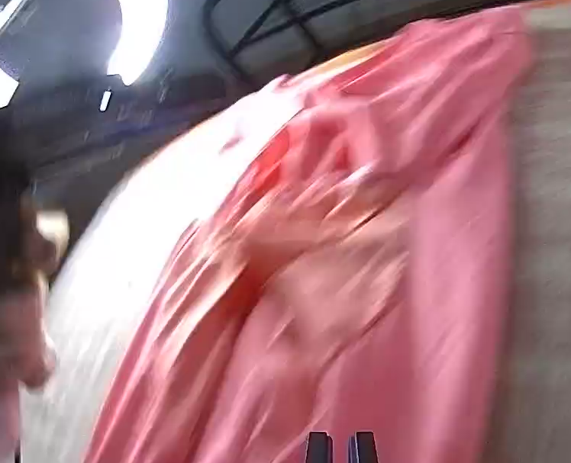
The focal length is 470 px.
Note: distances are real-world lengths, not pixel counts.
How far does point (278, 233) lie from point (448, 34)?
0.581ft

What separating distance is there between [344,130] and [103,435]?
0.237m

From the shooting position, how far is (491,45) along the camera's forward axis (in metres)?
0.248

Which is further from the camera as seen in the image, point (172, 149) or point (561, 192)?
point (172, 149)

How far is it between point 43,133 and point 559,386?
0.711ft

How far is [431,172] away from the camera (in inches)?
8.46

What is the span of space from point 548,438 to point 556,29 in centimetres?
26.1

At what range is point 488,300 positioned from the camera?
0.152 metres

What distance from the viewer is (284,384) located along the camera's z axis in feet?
0.575

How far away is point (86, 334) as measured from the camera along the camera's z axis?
1.340 ft

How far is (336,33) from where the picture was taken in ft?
4.301

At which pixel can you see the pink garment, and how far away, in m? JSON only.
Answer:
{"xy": [349, 275], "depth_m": 0.196}

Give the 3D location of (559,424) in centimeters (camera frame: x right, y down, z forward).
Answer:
(8.7, 5.8, 11.8)

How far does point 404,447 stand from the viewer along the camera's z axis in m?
0.130

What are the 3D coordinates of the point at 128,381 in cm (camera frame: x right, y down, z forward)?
(-10.0, 8.9, 26.7)

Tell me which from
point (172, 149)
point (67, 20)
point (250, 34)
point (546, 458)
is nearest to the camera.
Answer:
point (546, 458)

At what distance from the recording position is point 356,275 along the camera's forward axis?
0.193 metres
